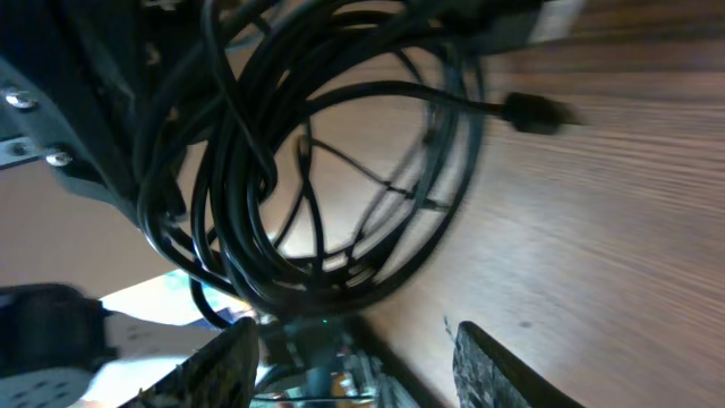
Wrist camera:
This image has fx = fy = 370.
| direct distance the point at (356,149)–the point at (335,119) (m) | 0.040 |
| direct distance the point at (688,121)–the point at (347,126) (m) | 0.260 |
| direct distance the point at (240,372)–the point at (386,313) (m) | 0.359 |
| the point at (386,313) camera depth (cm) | 42.4 |
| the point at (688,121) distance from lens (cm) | 11.8 |
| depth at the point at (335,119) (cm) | 36.0 |
